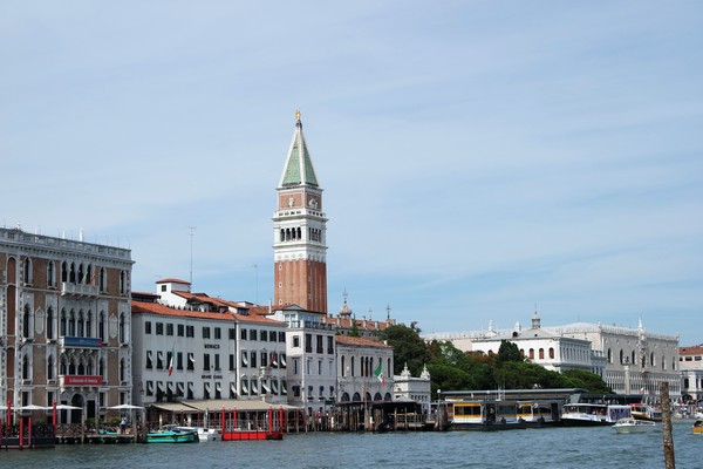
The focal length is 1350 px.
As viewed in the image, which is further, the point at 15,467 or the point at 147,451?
the point at 147,451

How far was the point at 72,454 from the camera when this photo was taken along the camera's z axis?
71.6m

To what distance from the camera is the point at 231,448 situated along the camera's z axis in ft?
261

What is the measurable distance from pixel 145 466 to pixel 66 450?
13.2 metres

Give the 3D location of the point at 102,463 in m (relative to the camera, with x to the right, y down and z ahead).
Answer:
(-11.90, 10.95, 64.56)

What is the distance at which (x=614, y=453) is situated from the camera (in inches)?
2995

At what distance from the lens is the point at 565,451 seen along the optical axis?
76.8 meters

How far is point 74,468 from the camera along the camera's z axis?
6116 centimetres

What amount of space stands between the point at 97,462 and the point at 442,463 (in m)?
16.8

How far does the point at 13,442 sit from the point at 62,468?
15.9 m

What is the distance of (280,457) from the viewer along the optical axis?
70.2m

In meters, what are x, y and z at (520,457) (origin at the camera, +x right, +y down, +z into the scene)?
(8.98, 11.84, 71.62)

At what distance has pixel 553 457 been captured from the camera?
71.0 meters

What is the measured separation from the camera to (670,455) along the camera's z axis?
127 ft

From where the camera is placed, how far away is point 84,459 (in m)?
67.9

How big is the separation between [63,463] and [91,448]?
1395cm

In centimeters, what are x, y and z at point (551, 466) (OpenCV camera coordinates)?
(959, 1110, 6481)

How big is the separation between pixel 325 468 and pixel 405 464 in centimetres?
484

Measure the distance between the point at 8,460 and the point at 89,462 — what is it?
14.3ft
